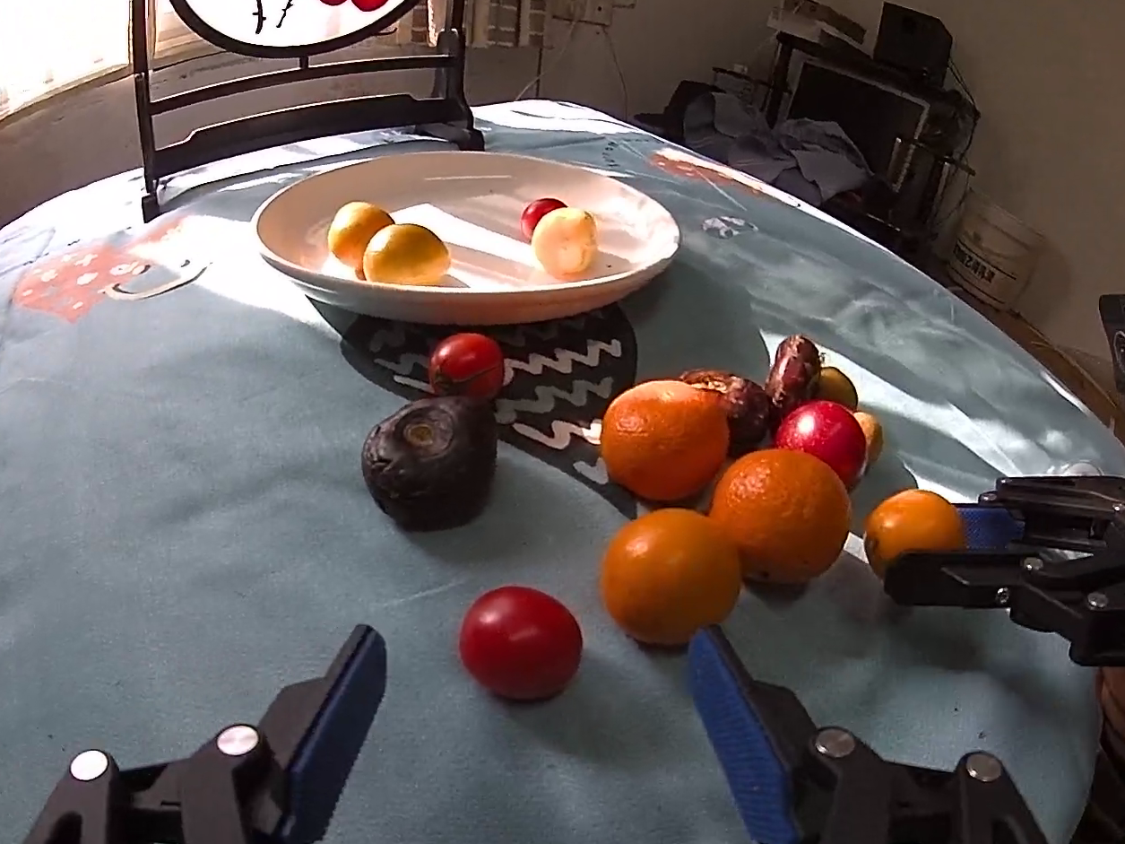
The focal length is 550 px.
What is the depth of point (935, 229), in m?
1.04
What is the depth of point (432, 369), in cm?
20.5
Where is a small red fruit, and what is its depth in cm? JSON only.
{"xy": [539, 212], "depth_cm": 29.9}
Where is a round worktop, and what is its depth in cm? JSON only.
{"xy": [88, 495], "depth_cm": 16.1}
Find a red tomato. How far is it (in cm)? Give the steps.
Pixel: (520, 643)
Endpoints: (468, 610), (571, 678)
Apparent span = sqrt((571 - 468)^2 + (678 - 610)^2) = 123 px
True span: about 3.0 cm
Depth = focal length * true span / apparent span = 550 * 3.0 / 123 = 13.4 cm
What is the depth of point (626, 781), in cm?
12.3
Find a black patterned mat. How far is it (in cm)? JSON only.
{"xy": [563, 369], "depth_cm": 24.3}
